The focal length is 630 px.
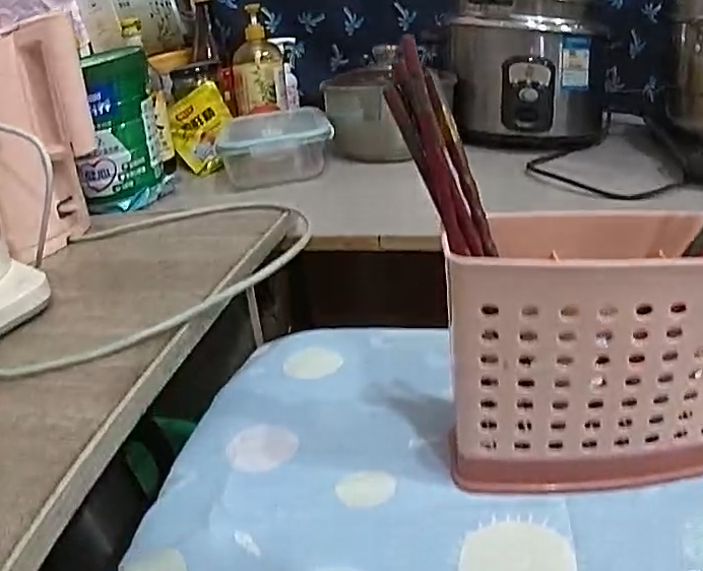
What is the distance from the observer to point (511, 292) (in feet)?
0.923

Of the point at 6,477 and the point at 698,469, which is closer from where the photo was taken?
the point at 6,477

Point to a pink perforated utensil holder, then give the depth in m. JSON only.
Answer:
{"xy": [593, 364], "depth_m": 0.292}

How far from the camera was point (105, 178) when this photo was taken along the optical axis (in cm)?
73.3

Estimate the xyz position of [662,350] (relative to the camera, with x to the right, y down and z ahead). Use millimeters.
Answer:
(155, 28, 285)

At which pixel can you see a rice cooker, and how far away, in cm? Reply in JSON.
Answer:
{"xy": [523, 62], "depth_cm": 78.2}

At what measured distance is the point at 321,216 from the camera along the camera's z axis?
2.195 ft

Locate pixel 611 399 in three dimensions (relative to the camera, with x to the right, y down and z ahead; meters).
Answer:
(0.135, 0.057, 0.301)

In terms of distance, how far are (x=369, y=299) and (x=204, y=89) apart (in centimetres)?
44.7

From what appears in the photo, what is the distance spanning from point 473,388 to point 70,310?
0.334 metres

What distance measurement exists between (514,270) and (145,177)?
60.7 centimetres

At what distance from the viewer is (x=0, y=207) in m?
0.550

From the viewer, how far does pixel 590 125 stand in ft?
2.770

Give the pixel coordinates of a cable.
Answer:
(184, 323)

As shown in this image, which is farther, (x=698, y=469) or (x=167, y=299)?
(x=167, y=299)

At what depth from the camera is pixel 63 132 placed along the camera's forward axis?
1.832ft

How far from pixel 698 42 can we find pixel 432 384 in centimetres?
59.2

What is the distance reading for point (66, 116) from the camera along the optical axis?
550 millimetres

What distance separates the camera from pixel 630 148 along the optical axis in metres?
0.875

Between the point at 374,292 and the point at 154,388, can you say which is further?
the point at 374,292
